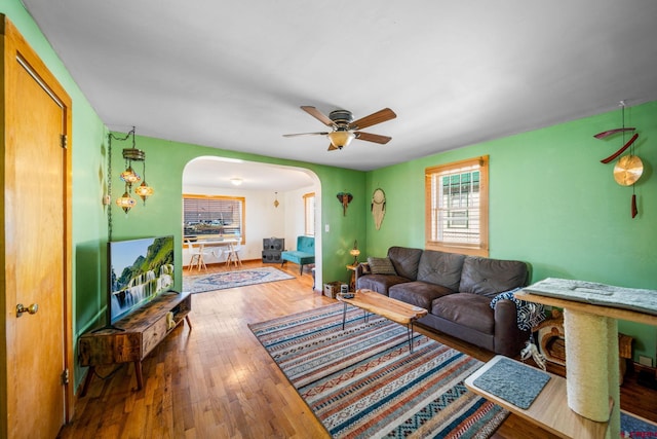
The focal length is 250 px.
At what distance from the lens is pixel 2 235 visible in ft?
3.51

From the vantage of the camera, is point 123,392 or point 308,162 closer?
point 123,392

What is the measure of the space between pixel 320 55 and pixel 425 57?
68cm

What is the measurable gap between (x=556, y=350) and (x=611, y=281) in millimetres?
859

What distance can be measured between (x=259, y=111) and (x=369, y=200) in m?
3.38

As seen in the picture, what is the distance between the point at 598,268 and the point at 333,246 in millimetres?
3563

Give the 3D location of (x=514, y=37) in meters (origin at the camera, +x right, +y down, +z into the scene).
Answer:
(1.08, -1.06, 1.45)

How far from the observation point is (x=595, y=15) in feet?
4.26

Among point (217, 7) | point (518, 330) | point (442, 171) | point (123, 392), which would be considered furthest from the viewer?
point (442, 171)

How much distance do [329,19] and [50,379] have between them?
2649 mm

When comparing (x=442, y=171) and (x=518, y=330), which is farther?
(x=442, y=171)

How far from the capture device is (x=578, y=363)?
1.13 metres

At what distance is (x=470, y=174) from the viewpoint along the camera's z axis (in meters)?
3.63

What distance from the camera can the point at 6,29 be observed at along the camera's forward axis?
105cm

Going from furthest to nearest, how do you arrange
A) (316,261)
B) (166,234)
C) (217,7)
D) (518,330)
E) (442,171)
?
(316,261)
(442,171)
(166,234)
(518,330)
(217,7)

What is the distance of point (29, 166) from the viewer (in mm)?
1293

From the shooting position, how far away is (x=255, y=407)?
1.87 meters

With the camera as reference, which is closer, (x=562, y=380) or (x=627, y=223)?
(x=562, y=380)

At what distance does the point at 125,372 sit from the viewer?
2307 mm

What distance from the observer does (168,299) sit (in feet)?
9.45

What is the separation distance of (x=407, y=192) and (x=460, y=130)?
65.6 inches

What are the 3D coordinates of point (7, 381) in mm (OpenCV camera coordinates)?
(-1400, 708, 1090)

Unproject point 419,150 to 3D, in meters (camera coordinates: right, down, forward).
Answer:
(1.38, -1.05, 3.80)
